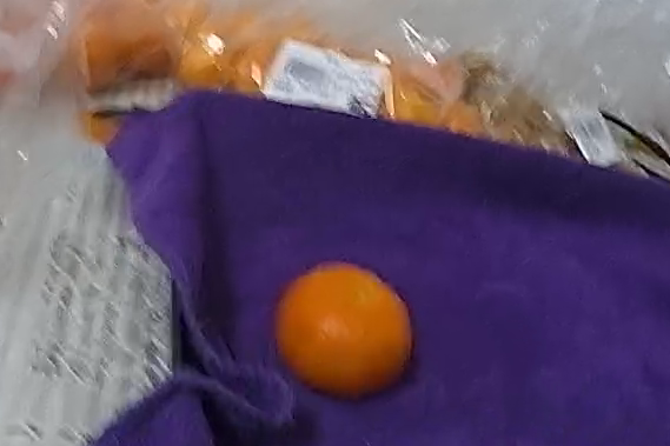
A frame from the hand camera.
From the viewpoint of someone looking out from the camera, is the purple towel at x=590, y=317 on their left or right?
right
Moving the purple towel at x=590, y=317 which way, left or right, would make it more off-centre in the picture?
right
